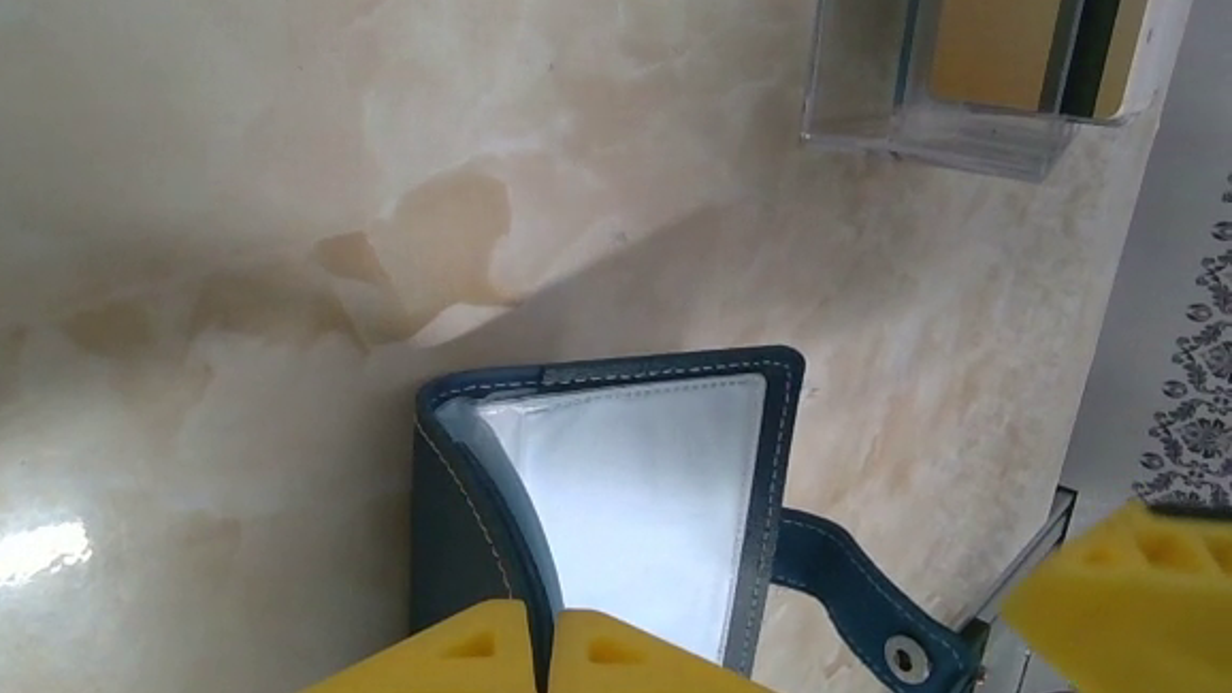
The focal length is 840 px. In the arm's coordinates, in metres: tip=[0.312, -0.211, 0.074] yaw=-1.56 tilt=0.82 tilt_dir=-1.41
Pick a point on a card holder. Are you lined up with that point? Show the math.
Card holder: at (608, 487)
Where the gripper would land if it went straight down: (268, 475)
Offset right in the image ≈ 0.058 m
Offset up in the image ≈ -0.016 m
Image right, in the arm's axes = (cos(yaw), sin(yaw)) = (cos(-1.56), sin(-1.56)) = (0.011, -1.000)
Image up, in the arm's axes = (-sin(yaw), cos(yaw)) = (1.000, 0.011)
Move = offset right × image right + offset up × image up = 0.058 × (0.011, -1.000) + (-0.016) × (1.000, 0.011) = (-0.015, -0.058) m
Target = tip + move = (0.312, -0.211) + (-0.015, -0.058) = (0.297, -0.269) m
Distance to move = √((-0.015)² + (-0.058)²) = 0.060 m
Lined up (within 0.02 m)? 0.060 ≥ 0.02, so no
